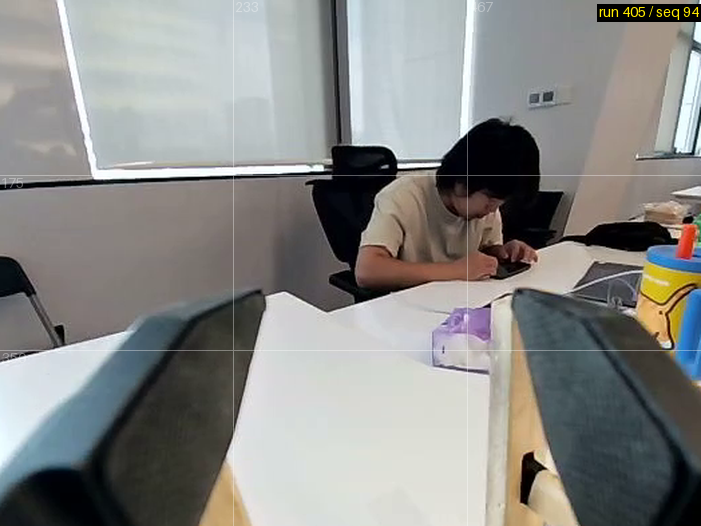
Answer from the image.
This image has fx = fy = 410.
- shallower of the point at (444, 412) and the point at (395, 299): the point at (444, 412)
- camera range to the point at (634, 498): 2.1 inches
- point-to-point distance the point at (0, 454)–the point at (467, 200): 34.1 inches
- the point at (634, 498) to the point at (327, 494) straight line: 12.9 inches
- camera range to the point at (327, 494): 13.0 inches
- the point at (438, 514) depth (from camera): 11.9 inches
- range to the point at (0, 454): 16.5 inches
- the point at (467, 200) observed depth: 36.2 inches
